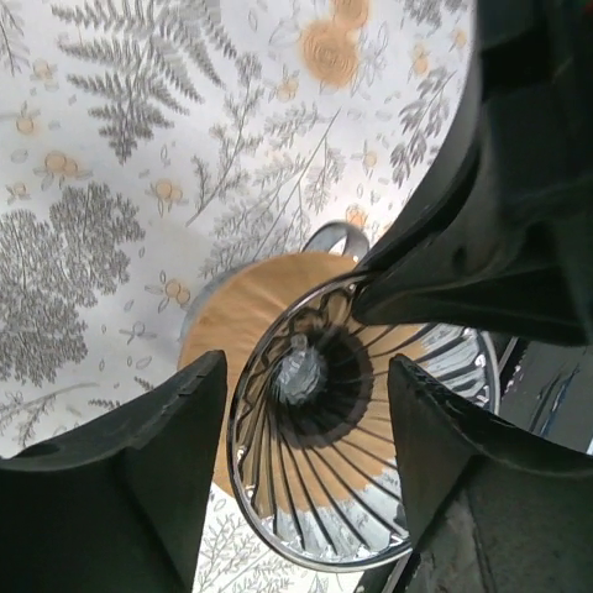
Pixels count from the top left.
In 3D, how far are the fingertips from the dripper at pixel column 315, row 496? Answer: 79 millimetres
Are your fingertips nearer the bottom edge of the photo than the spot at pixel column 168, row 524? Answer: no
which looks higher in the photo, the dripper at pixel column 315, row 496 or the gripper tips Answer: the gripper tips
